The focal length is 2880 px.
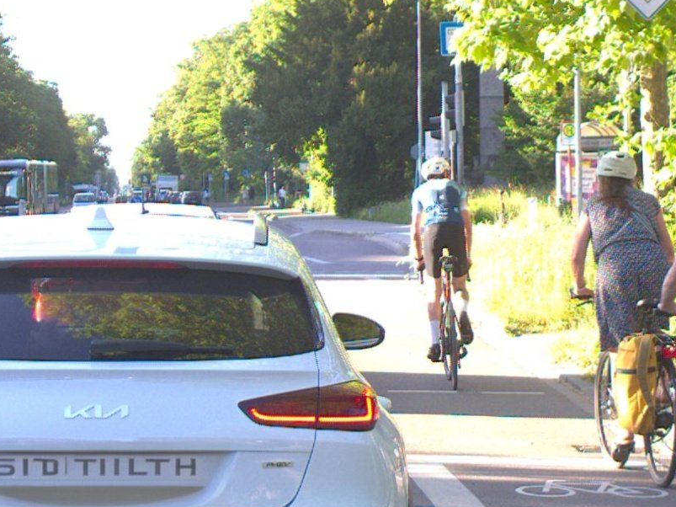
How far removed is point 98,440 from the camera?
7539mm

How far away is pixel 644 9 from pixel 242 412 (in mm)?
13973

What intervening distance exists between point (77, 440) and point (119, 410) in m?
0.13

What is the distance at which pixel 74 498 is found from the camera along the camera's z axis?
750 cm

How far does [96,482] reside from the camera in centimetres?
751

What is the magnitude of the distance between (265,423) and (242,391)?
11 cm

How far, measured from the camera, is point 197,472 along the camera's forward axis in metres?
7.50

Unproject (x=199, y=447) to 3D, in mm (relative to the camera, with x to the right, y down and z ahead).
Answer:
(-364, 504, 7555)

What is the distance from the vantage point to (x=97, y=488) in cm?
751

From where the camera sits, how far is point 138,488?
7.52 metres

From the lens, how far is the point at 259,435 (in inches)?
299

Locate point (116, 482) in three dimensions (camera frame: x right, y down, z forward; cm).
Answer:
(-58, 59, 752)

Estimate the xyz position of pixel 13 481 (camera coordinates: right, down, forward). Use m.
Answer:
(-0.84, 0.59, 7.47)

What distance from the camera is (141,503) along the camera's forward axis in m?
7.52

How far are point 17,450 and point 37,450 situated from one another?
0.20ft

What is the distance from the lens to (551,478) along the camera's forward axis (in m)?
16.1
